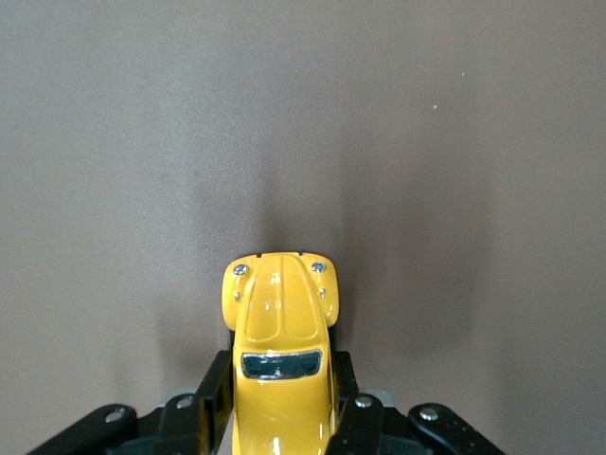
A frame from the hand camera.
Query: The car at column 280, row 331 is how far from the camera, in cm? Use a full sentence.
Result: The estimated depth of the car at column 280, row 331 from the camera is 13.5 centimetres.
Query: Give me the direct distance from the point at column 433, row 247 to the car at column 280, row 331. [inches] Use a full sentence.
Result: The 3D distance between the point at column 433, row 247 and the car at column 280, row 331 comes to 3.1 inches.
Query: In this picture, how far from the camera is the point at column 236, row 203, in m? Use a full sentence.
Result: The point at column 236, row 203 sits 0.158 metres from the camera.
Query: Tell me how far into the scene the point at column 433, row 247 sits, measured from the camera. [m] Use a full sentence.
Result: The z-distance from the camera to the point at column 433, row 247 is 0.165 metres.
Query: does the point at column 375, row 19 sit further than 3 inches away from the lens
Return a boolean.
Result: True
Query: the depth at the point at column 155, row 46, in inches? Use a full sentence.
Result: The z-distance from the camera to the point at column 155, row 46 is 5.9 inches.
